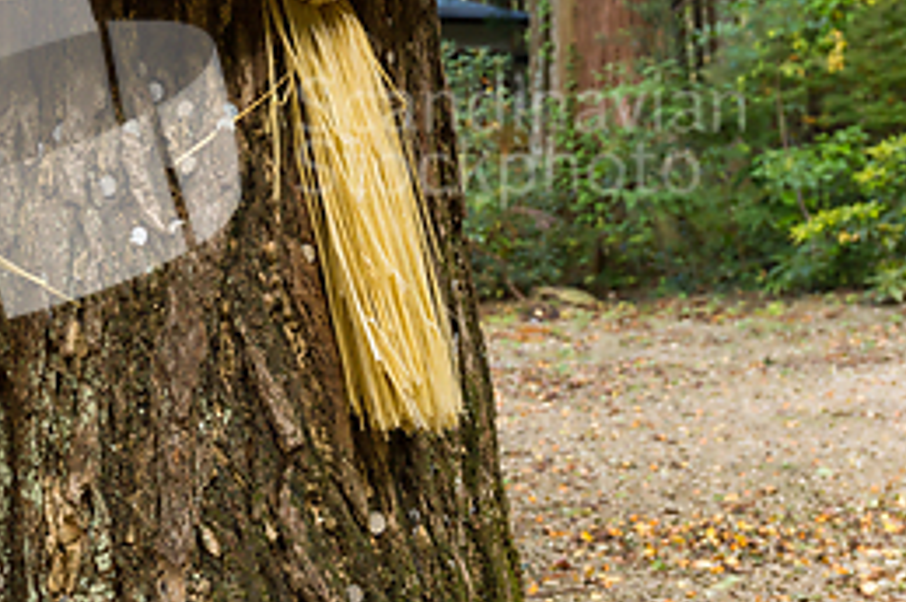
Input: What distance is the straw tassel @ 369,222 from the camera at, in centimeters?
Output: roughly 175.6cm
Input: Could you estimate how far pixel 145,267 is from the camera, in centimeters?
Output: roughly 174.1cm
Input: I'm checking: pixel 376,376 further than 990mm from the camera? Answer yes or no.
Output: yes
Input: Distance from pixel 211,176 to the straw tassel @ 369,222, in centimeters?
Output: roughly 17.1cm
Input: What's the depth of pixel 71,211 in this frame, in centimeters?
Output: roughly 174.0cm
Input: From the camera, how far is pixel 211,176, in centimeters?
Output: roughly 174.9cm
